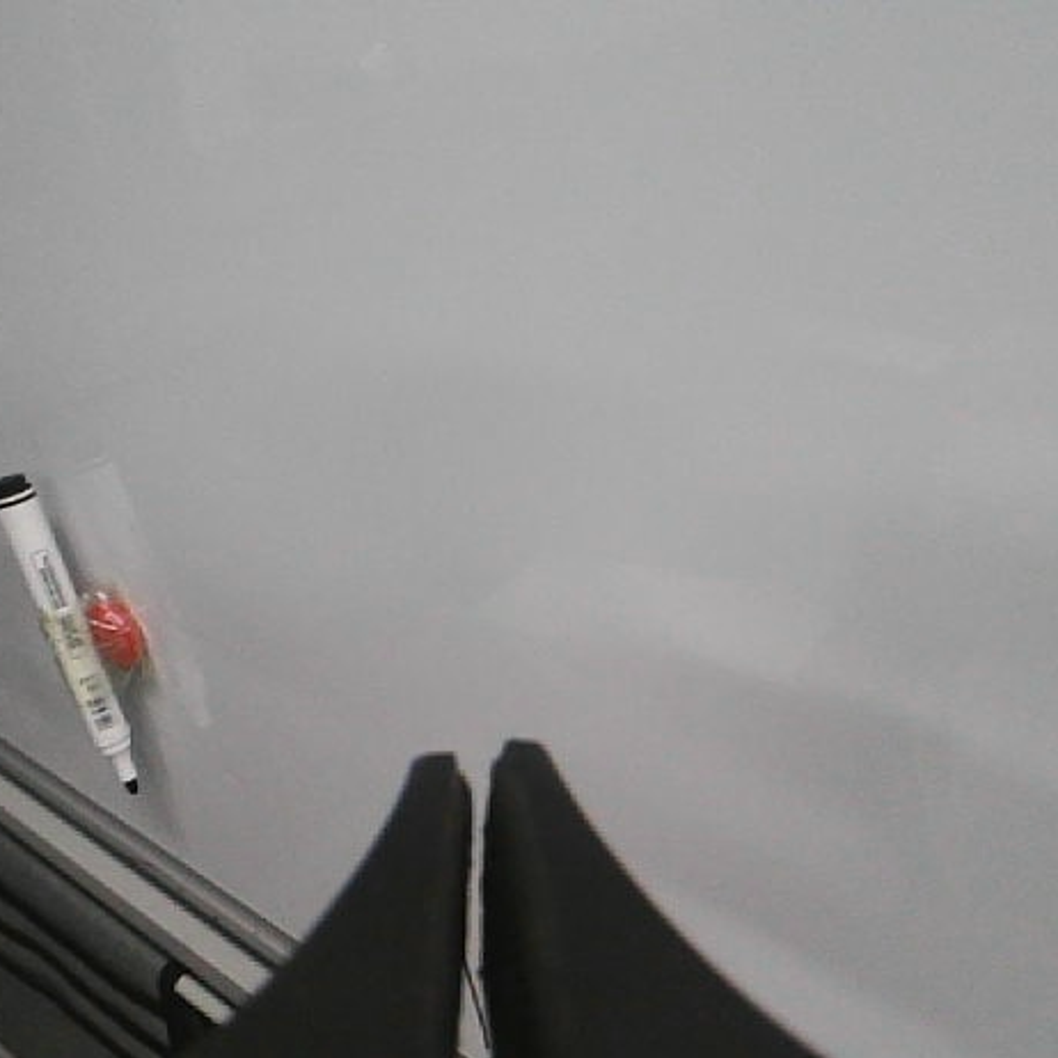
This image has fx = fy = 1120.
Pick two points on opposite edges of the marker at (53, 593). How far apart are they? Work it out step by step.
Real span ~ 13.7 cm
Edges: (4, 476), (136, 791)
Span in pixels = sqrt((136 - 4)**2 + (791 - 476)**2) = 342 px
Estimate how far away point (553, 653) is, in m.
0.30
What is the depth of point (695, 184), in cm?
21.6
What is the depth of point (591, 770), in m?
0.31
